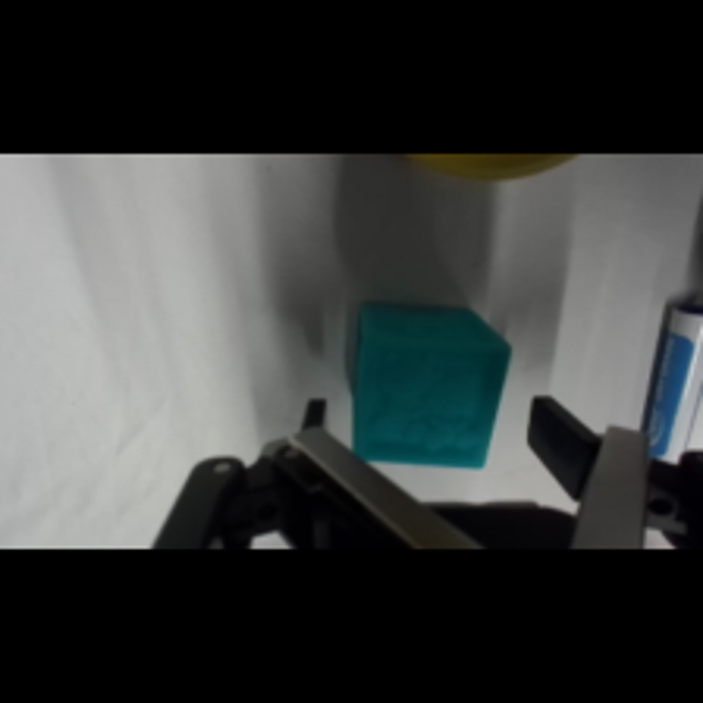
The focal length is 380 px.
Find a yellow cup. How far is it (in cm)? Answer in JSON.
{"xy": [481, 171], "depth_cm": 9.4}
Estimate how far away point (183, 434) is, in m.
0.209
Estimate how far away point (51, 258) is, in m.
0.175
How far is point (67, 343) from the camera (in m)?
0.189
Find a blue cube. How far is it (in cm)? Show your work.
Pixel: (428, 384)
Endpoints: (355, 381), (499, 391)
Span in pixels = √((499 − 355)² + (391 − 381)²) = 144 px
Real span ≈ 5.6 cm
Distance from the camera = focal length × real span / span in pixels = 380 × 5.6 / 144 = 14.8 cm
